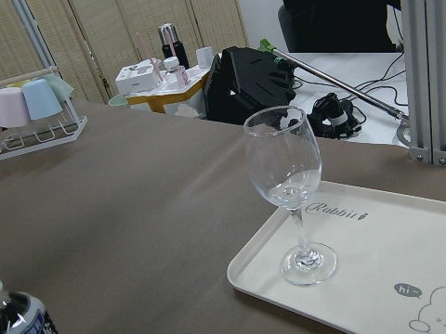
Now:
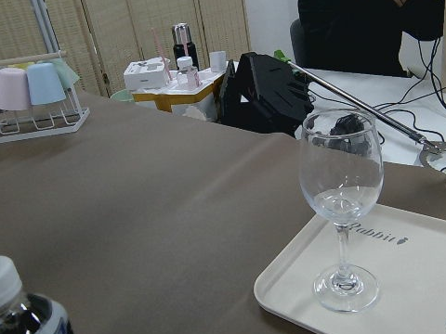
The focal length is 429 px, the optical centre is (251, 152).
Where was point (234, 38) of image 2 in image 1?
[228, 28]
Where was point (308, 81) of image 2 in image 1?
[292, 67]
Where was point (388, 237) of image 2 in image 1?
[351, 213]
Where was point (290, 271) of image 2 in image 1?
[261, 253]
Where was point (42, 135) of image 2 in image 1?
[44, 147]
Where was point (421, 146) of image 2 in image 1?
[399, 121]
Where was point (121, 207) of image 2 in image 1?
[115, 208]
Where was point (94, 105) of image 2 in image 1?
[91, 112]
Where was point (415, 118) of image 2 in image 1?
[397, 93]
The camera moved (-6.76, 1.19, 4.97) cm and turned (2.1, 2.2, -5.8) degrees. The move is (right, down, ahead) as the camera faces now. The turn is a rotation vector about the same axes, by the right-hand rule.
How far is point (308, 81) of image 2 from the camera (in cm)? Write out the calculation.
In image 1: (292, 67)
Lens distortion: small
With the camera's turn undone = (292, 67) rotated by (-2.1, -2.2, 5.8) degrees = (283, 87)
Parallax in x = 283 - 308 = -25 px
Pixels from centre = 283 - 251 = 32 px
Depth = (focal length * move right - pixels from centre * move ahead) / parallax = (429 * (-6.76) - 32 * 4.97) / (-25) = (-2900.04 - 159.04) / (-25) = -3059.08 / (-25) = 122.4 cm
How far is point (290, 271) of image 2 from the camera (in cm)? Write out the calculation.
In image 1: (261, 253)
Lens distortion: small
With the camera's turn undone = (261, 253) rotated by (-2.1, -2.2, 5.8) degrees = (233, 269)
Parallax in x = 233 - 290 = -57 px
Pixels from centre = 233 - 251 = -18 px
Depth = (focal length * move right - pixels from centre * move ahead) / parallax = (429 * (-6.76) - (-18) * 4.97) / (-57) = (-2900.04 - (-89.46)) / (-57) = -2810.58 / (-57) = 49.3 cm
